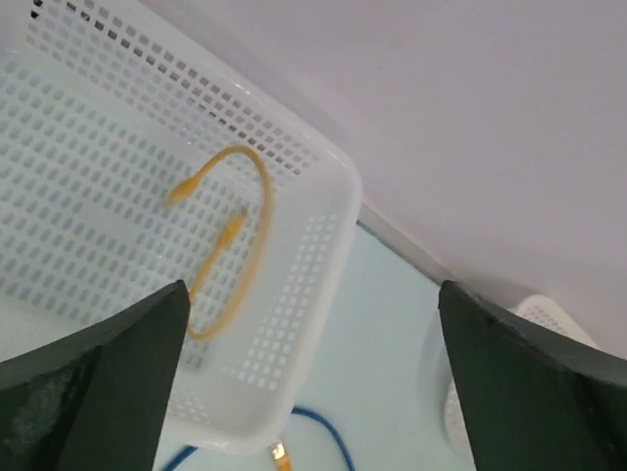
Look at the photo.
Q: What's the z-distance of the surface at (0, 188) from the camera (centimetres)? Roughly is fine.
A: 34 centimetres
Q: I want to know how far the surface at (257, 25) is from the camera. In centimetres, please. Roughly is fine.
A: 37 centimetres
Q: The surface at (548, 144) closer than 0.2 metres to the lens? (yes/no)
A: No
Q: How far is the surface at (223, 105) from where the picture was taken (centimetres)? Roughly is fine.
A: 39 centimetres
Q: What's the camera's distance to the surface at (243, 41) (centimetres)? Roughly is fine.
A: 39 centimetres
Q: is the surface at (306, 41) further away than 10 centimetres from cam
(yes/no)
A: Yes
